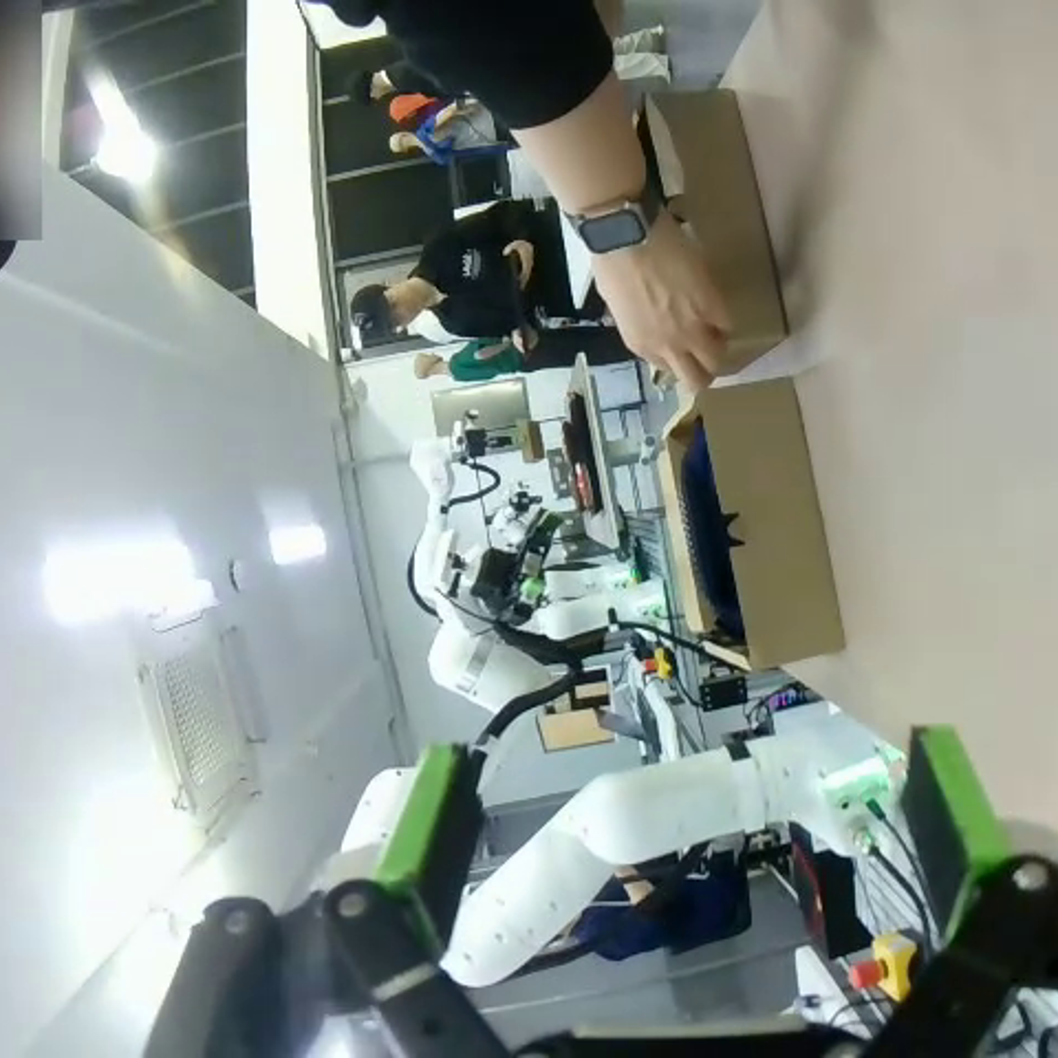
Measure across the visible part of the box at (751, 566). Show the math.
Physical span ~ 23.4 cm
Opposite edges: (720, 389), (769, 667)
Span in the image = sqrt((769 - 720)**2 + (667 - 389)**2) = 282 px
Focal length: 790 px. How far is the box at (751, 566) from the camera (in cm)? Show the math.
Depth = focal length * physical span / span in the image = 790 * 23.4 / 282 = 65.6 cm
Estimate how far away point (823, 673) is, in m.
0.731
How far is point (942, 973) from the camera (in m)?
0.080
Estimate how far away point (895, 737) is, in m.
0.580
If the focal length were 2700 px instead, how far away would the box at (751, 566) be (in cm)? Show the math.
Depth = focal length * physical span / span in the image = 2700 * 23.4 / 282 = 224.0 cm
